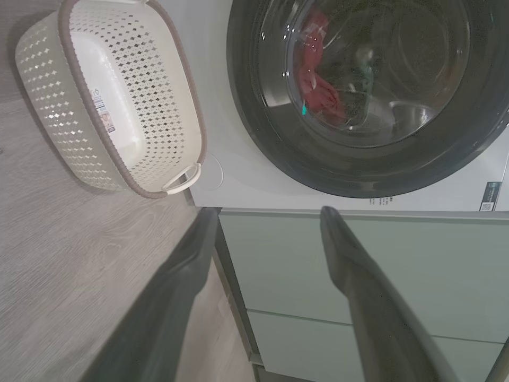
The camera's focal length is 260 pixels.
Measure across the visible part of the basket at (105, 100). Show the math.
Physical size ~ 26.7 cm
Endpoints: (41, 121), (190, 75)
Size in pixels = sqrt((190 - 41)**2 + (121 - 75)**2) = 156 px
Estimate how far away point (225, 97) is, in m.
0.567
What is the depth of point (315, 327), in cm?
91.9
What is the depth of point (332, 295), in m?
0.810
